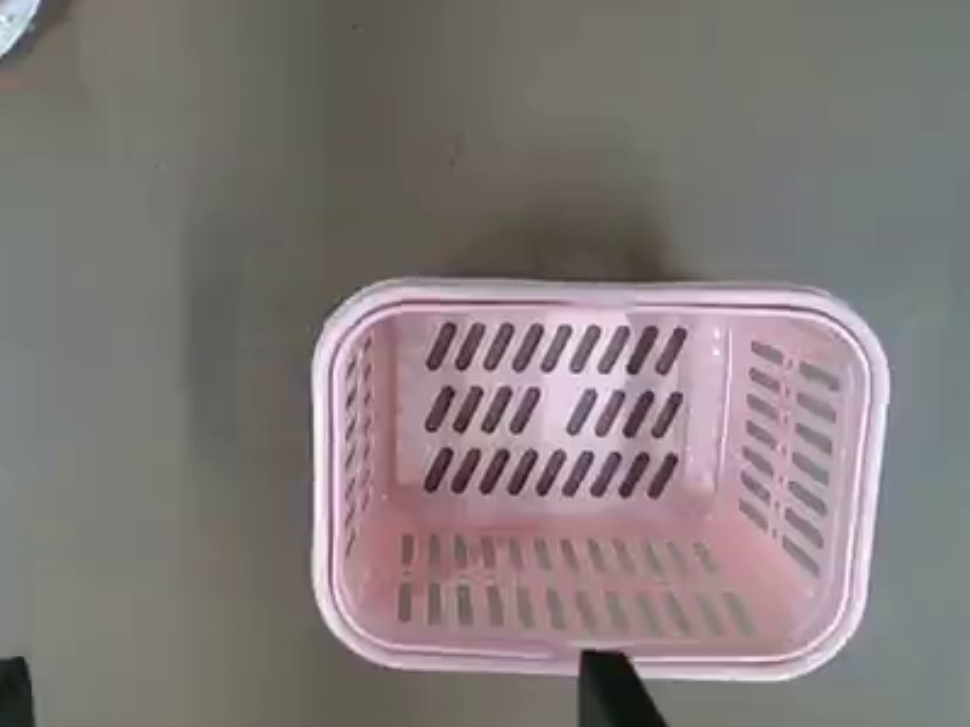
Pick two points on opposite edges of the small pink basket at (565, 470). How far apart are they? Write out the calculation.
True span ≈ 27.3 cm
Opposite edges: (316, 469), (877, 487)
Span in pixels = sqrt((877 - 316)^2 + (487 - 469)^2) = 561 px
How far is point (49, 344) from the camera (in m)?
0.623
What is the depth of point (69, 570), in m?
0.649
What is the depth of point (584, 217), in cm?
58.3
